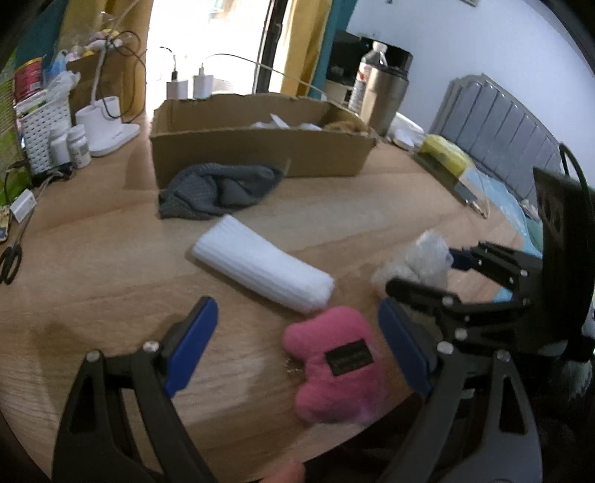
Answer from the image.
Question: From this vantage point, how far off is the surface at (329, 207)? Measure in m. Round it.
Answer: About 0.24 m.

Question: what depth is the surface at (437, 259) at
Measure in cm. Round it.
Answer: The camera is 16 cm from the surface at (437, 259).

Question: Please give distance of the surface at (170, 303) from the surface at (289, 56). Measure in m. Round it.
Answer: roughly 1.07 m

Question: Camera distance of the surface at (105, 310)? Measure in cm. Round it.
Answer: It's roughly 12 cm from the lens.

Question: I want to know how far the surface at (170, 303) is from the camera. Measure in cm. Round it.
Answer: Roughly 14 cm.

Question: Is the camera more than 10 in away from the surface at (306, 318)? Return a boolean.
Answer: False

